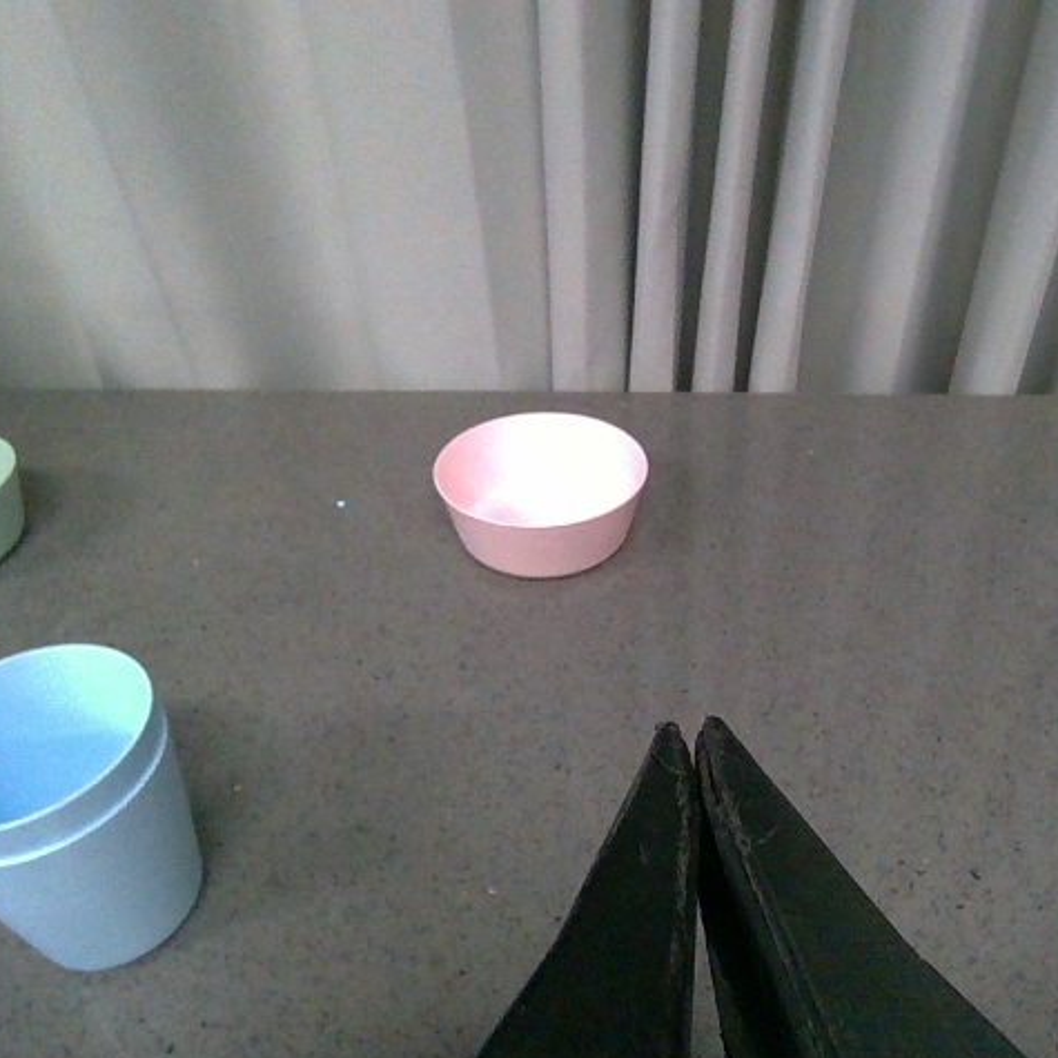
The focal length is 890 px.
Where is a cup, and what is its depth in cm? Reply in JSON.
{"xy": [74, 811], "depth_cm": 26.0}
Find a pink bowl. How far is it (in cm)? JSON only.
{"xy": [540, 488], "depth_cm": 55.5}
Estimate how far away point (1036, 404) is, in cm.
67.5
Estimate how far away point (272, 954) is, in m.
0.314
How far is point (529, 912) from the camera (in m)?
0.328
